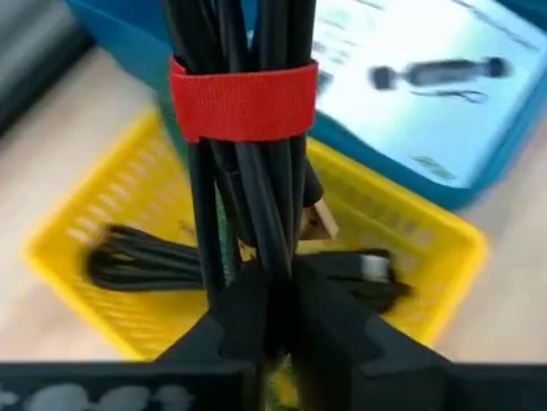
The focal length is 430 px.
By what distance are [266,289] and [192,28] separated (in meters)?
0.054

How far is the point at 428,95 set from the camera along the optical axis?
0.217 metres

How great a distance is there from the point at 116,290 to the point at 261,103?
13.3 cm

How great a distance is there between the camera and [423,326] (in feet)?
0.488

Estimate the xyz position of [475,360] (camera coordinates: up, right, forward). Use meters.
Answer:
(-0.068, 0.088, 0.192)

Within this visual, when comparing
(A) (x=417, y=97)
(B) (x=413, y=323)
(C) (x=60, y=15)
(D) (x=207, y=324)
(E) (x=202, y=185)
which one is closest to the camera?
(D) (x=207, y=324)

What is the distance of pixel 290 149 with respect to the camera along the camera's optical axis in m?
0.090

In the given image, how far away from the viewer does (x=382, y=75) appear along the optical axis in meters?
0.218

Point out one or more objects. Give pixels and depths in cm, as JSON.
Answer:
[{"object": "yellow bin", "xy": [109, 197], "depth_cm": 19.6}]

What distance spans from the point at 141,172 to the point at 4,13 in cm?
28.7

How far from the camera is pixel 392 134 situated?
0.684ft

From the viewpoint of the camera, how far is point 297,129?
0.088m

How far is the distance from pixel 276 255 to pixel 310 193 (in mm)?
28

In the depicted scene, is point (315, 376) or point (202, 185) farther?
point (202, 185)

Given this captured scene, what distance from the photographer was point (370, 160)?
204 millimetres

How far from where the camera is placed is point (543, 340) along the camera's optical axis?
0.193 meters

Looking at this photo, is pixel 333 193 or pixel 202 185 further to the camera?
pixel 333 193

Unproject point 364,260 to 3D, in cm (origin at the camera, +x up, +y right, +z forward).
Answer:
(-2.3, 3.7, 17.8)
